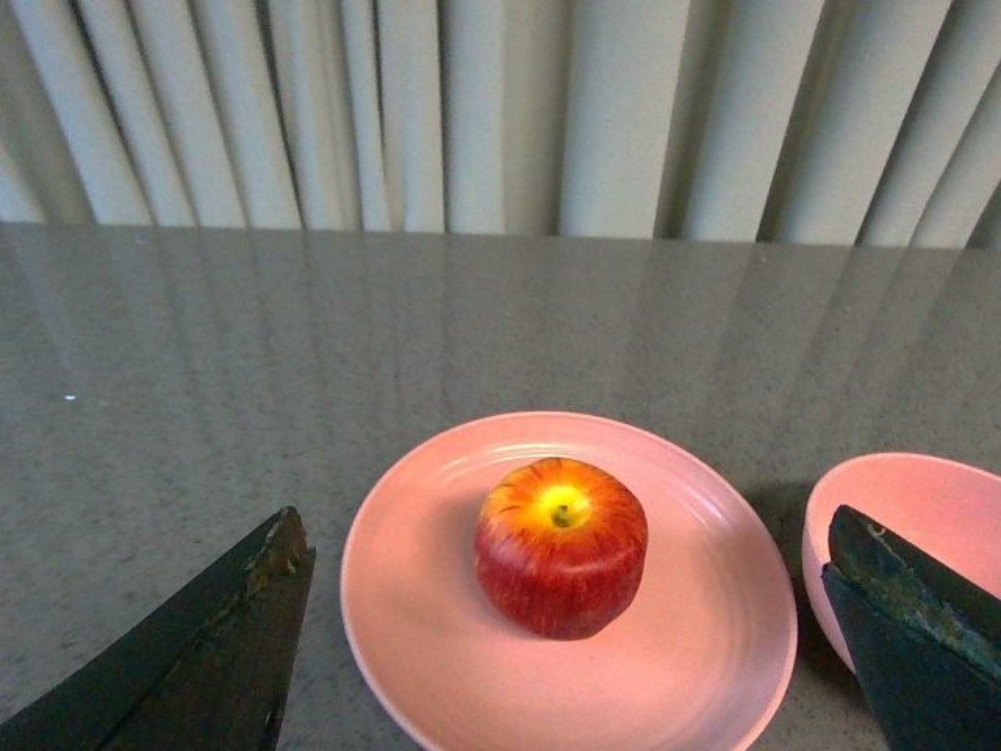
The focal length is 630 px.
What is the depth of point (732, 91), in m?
0.55
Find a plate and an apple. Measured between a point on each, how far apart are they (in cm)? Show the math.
Plate: at (704, 659), depth: about 26.1 cm
Apple: at (560, 546), depth: about 23.1 cm
Difference in the image plane: about 8.4 cm
Depth difference = 26.1 - 23.1 = 3.0 cm
Straight-line distance = sqrt(difference in the image plane^2 + depth difference^2) = sqrt(8.4^2 + 3.0^2) = 8.9 cm
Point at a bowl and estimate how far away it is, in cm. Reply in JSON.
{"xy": [909, 510], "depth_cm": 30.2}
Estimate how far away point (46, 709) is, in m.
0.06
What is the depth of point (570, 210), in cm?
63.1
